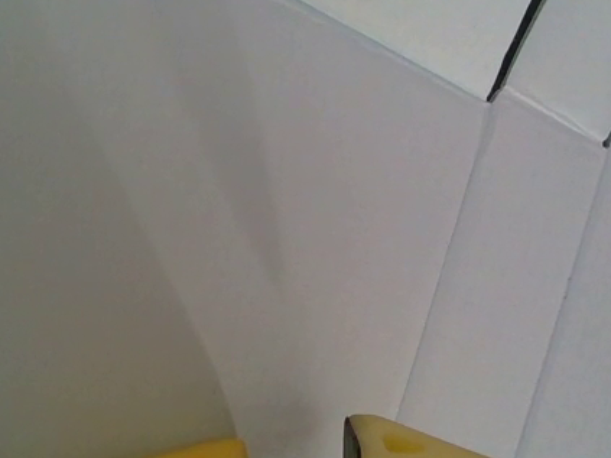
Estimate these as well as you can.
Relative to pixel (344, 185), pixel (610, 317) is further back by 42 millimetres.
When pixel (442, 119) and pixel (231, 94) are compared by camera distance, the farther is pixel (442, 119).
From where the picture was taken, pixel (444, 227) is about 105 millimetres away.
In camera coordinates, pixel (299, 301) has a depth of 92 millimetres.
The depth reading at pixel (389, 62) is 93 millimetres.
